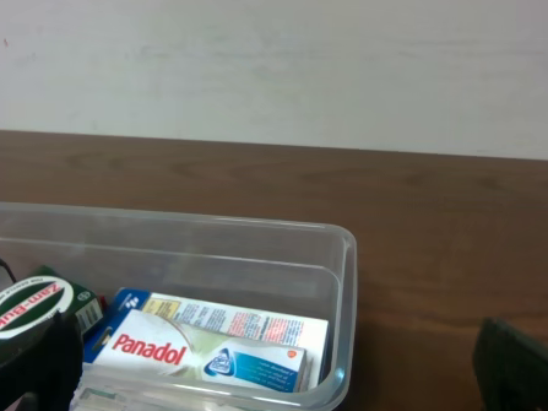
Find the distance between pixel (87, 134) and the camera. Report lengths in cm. ~73.3 centimeters
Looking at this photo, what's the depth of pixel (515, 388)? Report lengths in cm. ~8.0 centimeters
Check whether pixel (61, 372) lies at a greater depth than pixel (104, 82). no
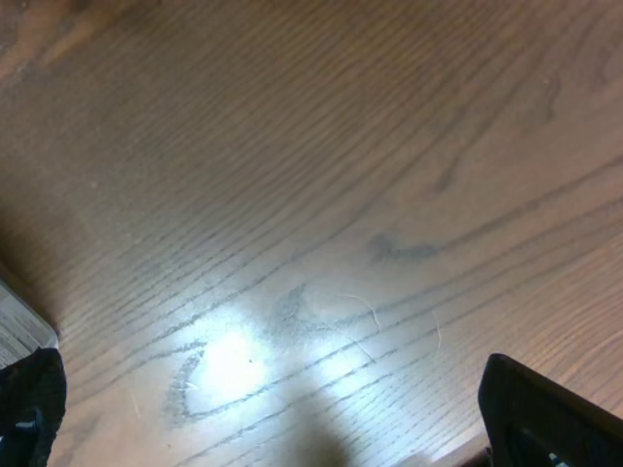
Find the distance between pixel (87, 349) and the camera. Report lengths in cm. ~24.5 centimeters
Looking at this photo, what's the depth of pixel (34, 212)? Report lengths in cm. ~21.8 centimeters
